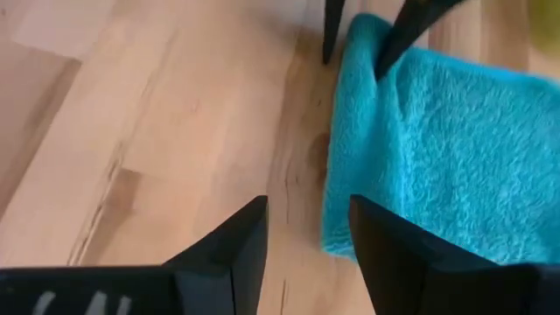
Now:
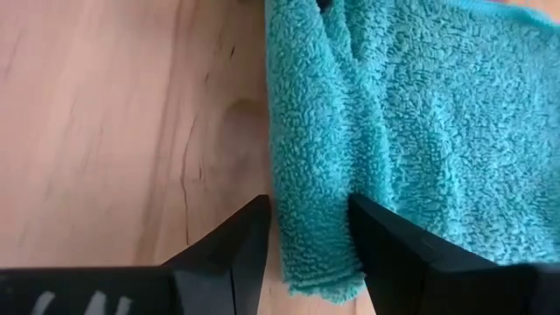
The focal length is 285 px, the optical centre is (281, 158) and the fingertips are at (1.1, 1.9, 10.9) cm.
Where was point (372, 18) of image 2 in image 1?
[415, 83]
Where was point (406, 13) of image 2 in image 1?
[441, 80]
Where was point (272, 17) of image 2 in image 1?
[340, 83]
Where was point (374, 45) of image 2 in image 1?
[415, 102]
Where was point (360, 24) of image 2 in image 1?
[407, 88]
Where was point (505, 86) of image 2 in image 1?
[518, 136]
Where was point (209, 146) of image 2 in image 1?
[302, 163]
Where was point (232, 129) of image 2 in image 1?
[317, 152]
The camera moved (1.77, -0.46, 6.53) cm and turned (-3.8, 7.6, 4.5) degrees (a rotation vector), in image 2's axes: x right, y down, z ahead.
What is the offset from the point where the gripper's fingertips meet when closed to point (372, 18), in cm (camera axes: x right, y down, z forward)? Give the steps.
Same point in image 1: (415, 83)
Lens distortion: small
Corrected for the turn = (415, 83) rotated by (3.8, -7.6, -4.5) degrees = (367, 58)
Parallax in y = 58 - 18 = 40 px
Pixels from centre = 58 - 158 = -100 px
Depth = (focal length * move down - pixels from centre * move ahead) / parallax = (285 * (-0.46) - (-100) * 6.53) / 40 = (-131.1 - (-653)) / 40 = 521.9 / 40 = 13.0 cm
Right of the camera = (x - centre x) * depth / focal length = (372 - 281) * 13.0 / 285 = 4.2 cm
Down from the camera = (y - centre y) * depth / focal length = (18 - 158) * 13.0 / 285 = -6.4 cm
Offset = (right, down, depth) - fingertips = (4.2, -6.4, 13.0) - (1.1, 1.9, 10.9) = (3.1, -8.3, 2.1) cm
Is that point where the fingertips would close? no
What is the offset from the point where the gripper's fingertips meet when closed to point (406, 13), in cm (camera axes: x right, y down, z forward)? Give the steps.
Same point in image 1: (441, 80)
Lens distortion: small
Corrected for the turn = (441, 80) rotated by (3.8, -7.6, -4.5) degrees = (390, 54)
Parallax in y = 54 - 13 = 41 px
Pixels from centre = 54 - 158 = -104 px
Depth = (focal length * move down - pixels from centre * move ahead) / parallax = (285 * (-0.46) - (-104) * 6.53) / 41 = (-131.1 - (-679.12)) / 41 = 548.02 / 41 = 13.4 cm
Right of the camera = (x - centre x) * depth / focal length = (406 - 281) * 13.4 / 285 = 5.9 cm
Down from the camera = (y - centre y) * depth / focal length = (13 - 158) * 13.4 / 285 = -6.8 cm
Offset = (right, down, depth) - fingertips = (5.9, -6.8, 13.4) - (1.1, 1.9, 10.9) = (4.8, -8.7, 2.5) cm
Is that point where the fingertips would close? no
